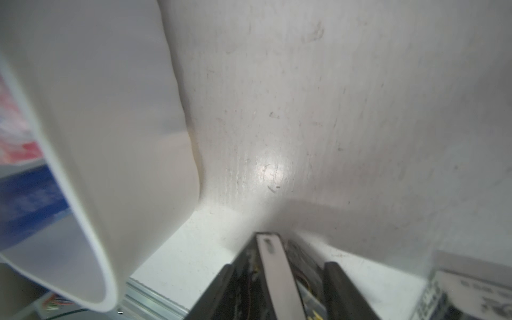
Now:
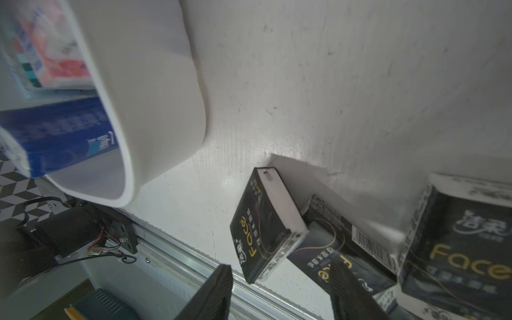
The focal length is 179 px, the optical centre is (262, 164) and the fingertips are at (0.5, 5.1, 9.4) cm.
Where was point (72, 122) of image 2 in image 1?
[35, 198]
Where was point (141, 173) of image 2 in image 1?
[122, 271]
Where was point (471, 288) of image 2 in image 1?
out of view
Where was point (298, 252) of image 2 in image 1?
out of view
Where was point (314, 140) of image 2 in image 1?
[320, 222]
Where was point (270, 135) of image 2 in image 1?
[271, 209]
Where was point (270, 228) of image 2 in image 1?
out of view
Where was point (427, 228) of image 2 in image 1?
out of view
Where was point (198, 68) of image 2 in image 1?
[193, 137]
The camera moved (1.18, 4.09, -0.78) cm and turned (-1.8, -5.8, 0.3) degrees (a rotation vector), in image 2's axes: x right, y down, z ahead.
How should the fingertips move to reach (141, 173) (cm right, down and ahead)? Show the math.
Same point in image 1: (122, 271)
Lens distortion: small
Without the rotation = (122, 271) rotated by (1.8, 5.8, -0.3) degrees = (152, 257)
Disparity in y = 257 − 173 = 84 px
Pixels from centre = 257 − 164 = 93 px
Depth = (focal length × move down − pixels from centre × move ahead) / disparity = (179 × 4.09 − 93 × (-0.78)) / 84 = (732.11 − (-72.54)) / 84 = 804.65 / 84 = 9.6 cm
Right of the camera = (x − centre x) × depth / focal length = (141 − 262) × 9.6 / 179 = -6.5 cm
Down from the camera = (y − centre y) × depth / focal length = (173 − 164) × 9.6 / 179 = 0.5 cm
Offset = (right, down, depth) − fingertips = (-6.5, 0.5, 9.6) − (0.5, 5.1, 9.4) = (-7.0, -4.6, 0.2) cm
Would the fingertips close on that exact spot? no
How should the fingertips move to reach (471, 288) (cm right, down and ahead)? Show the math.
Same point in image 1: out of view, so can't triangulate
Depth ≈ 8.3 cm
Right of the camera ≈ 9.7 cm
Down from the camera ≈ 5.4 cm
Offset = (right, down, depth) − fingertips = (9.7, 5.4, 8.3) − (0.5, 5.1, 9.4) = (9.2, 0.3, -1.1) cm
Would the fingertips close on that exact spot? no
